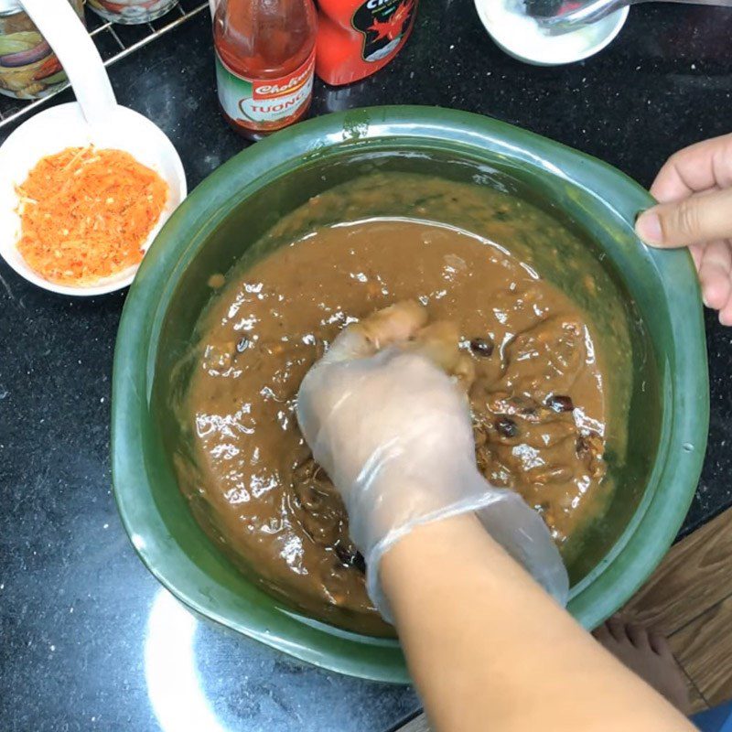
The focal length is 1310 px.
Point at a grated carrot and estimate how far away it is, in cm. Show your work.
Position in the image: (87, 213)
Edge pixels: (21, 253), (156, 173)
Apparent size = √((156 − 21)² + (253 − 173)²) = 157 px
Physical size ≈ 10.4 cm
Distance = focal length × physical size ÷ apparent size = 1310 × 10.4 ÷ 157 = 86.8 cm
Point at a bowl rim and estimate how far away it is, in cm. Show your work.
Position in the image: (335, 142)
Edge pixels: (115, 403), (701, 343)
Apparent size = √((701 − 115)² + (403 − 343)²) = 589 px
Physical size ≈ 33.6 cm
Distance = focal length × physical size ÷ apparent size = 1310 × 33.6 ÷ 589 = 74.7 cm
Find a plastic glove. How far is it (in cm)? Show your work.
Position in the image: (410, 446)
Edge pixels: (336, 339), (561, 602)
Apparent size = √((561 − 336)² + (602 − 339)²) = 346 px
Physical size ≈ 19.3 cm
Distance = focal length × physical size ÷ apparent size = 1310 × 19.3 ÷ 346 = 73.1 cm
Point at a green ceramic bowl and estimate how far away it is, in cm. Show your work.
Position in the image: (317, 171)
Edge pixels: (116, 386), (702, 322)
Apparent size = √((702 − 116)² + (386 − 322)²) = 589 px
Physical size ≈ 34.1 cm
Distance = focal length × physical size ÷ apparent size = 1310 × 34.1 ÷ 589 = 75.8 cm
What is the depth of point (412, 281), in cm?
83.3
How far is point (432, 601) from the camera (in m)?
0.637
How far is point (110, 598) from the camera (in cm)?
86.4
